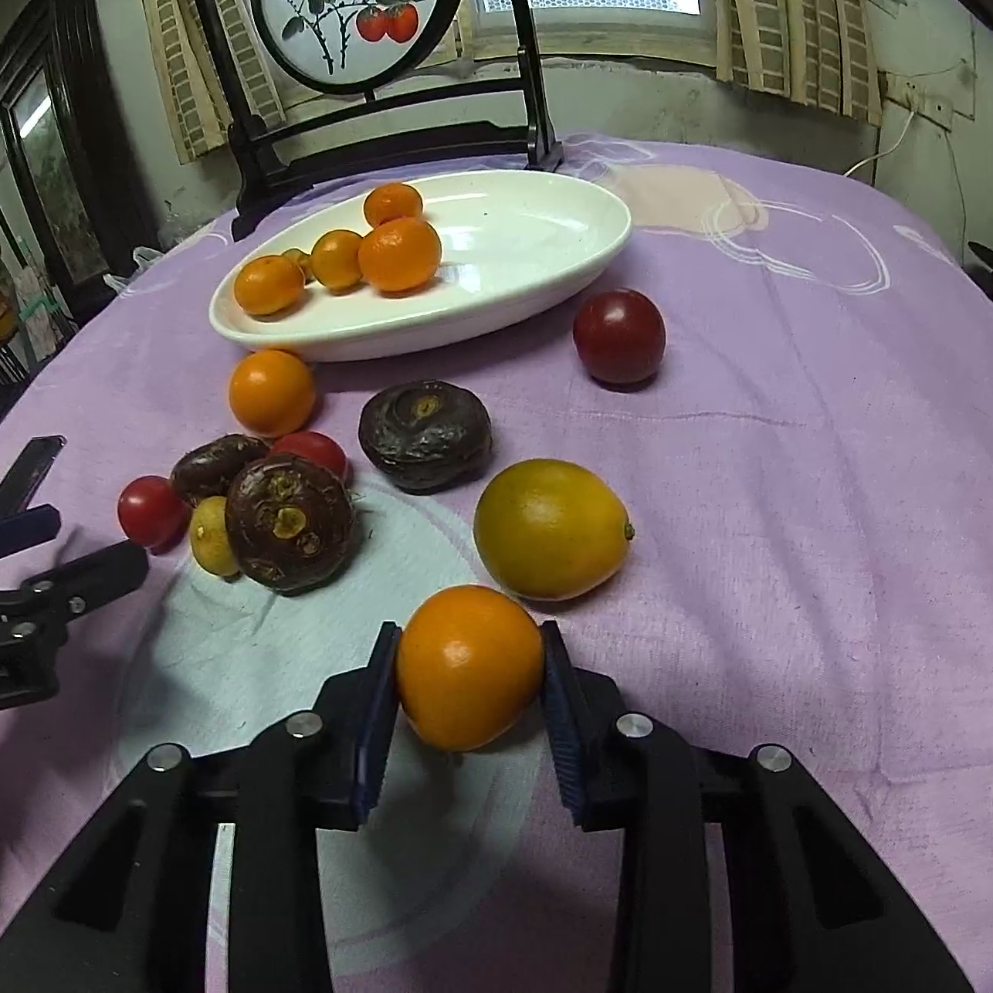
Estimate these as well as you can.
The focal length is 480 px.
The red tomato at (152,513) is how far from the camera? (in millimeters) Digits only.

159

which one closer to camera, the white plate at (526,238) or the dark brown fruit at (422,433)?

dark brown fruit

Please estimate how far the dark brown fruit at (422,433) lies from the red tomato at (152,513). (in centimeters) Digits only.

11.5

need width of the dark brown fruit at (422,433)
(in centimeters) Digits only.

4.4

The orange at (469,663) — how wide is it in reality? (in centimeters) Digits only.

3.3

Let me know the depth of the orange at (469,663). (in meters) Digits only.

0.097

